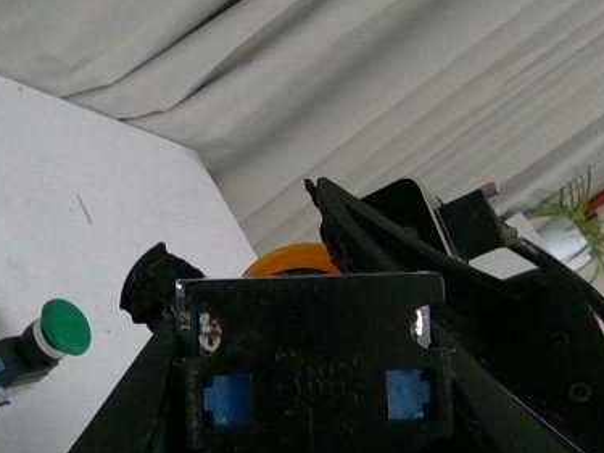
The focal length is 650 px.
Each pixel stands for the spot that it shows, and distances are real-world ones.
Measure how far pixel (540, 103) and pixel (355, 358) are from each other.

1414 mm.

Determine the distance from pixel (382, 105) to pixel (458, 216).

787 mm.

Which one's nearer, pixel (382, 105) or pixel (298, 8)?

Pixel (298, 8).

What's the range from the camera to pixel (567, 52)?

1206 mm.

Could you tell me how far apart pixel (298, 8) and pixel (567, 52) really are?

637 mm.

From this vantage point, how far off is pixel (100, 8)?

607 mm.

